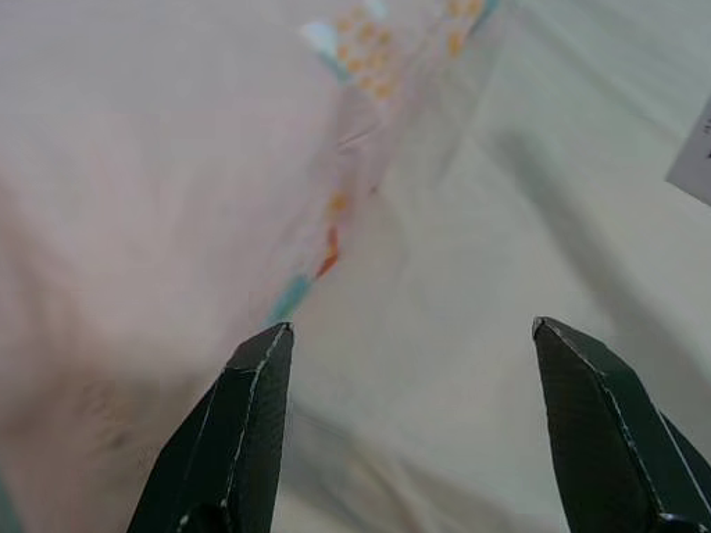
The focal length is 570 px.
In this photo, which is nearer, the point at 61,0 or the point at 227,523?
the point at 227,523

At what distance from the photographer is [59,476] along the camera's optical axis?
0.187 m

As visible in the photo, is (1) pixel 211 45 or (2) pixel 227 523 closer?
(2) pixel 227 523

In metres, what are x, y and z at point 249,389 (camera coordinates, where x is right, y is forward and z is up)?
(-0.016, 0.086, -0.019)

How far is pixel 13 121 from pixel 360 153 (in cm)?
15.1

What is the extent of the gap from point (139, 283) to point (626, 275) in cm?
31.0

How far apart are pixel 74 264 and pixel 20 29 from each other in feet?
0.291

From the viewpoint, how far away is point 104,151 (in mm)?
192

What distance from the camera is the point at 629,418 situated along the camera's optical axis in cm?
7.8

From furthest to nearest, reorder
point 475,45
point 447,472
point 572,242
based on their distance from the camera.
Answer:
point 475,45, point 572,242, point 447,472

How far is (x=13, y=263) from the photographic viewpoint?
17.6 cm

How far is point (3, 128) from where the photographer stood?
0.592ft

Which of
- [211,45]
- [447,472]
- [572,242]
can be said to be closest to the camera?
[211,45]

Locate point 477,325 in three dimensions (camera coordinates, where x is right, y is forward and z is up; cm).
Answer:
(6.8, 31.8, -3.4)

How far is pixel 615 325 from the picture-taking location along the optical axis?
34.2 cm

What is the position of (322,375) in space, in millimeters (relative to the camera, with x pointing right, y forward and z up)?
(-17, 292, -57)

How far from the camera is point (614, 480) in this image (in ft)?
0.251

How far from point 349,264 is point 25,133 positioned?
7.48 inches

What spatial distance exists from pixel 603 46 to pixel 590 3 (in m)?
0.082

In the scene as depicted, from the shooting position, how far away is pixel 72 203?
7.18 inches

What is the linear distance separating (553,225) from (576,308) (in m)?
0.070

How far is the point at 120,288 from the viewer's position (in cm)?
18.3
